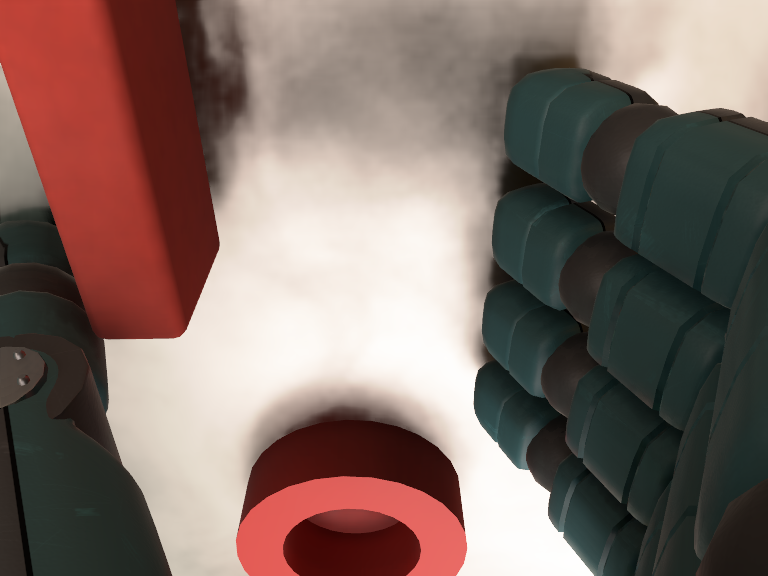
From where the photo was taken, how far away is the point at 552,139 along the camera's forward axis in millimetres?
132

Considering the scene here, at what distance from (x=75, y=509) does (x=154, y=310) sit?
1.88 inches

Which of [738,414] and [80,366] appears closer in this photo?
[738,414]

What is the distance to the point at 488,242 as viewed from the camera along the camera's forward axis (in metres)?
0.179

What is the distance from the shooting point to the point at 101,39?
101 mm

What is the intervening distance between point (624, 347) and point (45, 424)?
105mm

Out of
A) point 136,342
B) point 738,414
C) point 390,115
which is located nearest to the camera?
point 738,414

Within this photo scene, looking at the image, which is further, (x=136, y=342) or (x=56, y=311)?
(x=136, y=342)

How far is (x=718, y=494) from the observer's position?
0.201 ft

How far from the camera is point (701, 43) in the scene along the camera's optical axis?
5.89 inches

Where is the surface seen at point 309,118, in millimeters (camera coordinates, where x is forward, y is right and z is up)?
(159, -19, 42)

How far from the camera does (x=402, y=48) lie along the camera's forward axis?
15.0cm

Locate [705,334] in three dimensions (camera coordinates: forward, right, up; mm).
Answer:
(110, 55, -8)

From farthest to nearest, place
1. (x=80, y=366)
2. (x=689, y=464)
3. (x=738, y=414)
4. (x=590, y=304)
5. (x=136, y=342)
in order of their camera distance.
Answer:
(x=136, y=342) → (x=590, y=304) → (x=80, y=366) → (x=689, y=464) → (x=738, y=414)

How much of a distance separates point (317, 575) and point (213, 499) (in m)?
0.048

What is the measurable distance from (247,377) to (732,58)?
162mm

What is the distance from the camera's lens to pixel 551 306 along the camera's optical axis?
150 millimetres

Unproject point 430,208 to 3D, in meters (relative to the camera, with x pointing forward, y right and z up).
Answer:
(0.173, 0.013, 0.022)

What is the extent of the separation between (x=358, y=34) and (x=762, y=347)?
116 mm

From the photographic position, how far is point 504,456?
9.04 inches

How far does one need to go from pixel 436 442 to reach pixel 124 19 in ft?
0.549

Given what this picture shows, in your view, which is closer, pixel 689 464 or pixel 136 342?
pixel 689 464

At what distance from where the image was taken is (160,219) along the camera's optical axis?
12.1 centimetres
